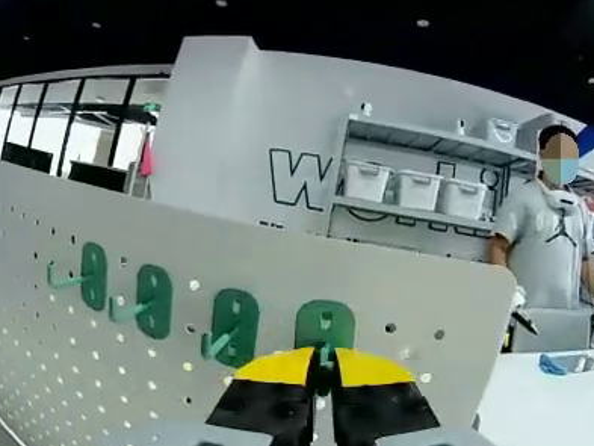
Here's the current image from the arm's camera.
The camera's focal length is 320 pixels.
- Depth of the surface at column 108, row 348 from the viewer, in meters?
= 0.177
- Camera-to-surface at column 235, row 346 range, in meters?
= 0.159
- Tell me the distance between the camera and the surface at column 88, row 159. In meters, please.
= 3.578
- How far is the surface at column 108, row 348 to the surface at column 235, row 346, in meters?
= 0.098
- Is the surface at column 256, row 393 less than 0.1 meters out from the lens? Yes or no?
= yes
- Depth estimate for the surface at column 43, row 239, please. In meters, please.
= 0.187
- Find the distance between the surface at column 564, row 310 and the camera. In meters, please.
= 0.872
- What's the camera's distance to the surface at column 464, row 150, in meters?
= 2.158
